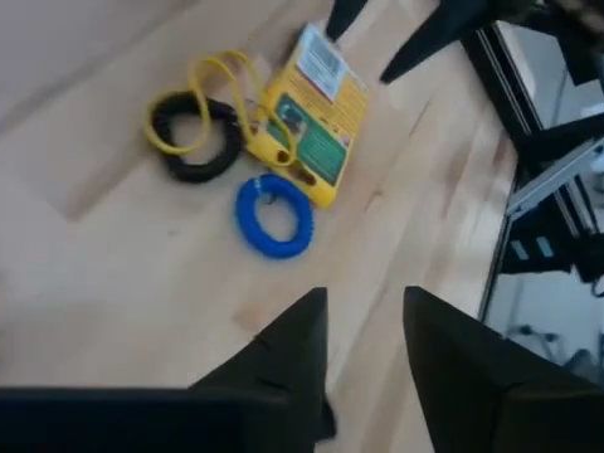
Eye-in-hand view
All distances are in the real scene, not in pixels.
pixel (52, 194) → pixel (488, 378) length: 0.185 metres
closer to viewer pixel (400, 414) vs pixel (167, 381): pixel (167, 381)
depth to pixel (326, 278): 0.275 metres
